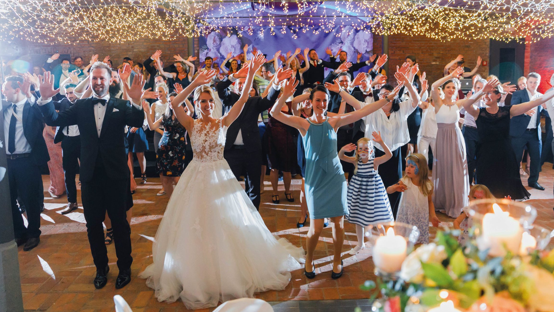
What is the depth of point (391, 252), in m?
0.910
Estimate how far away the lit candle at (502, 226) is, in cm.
81.7
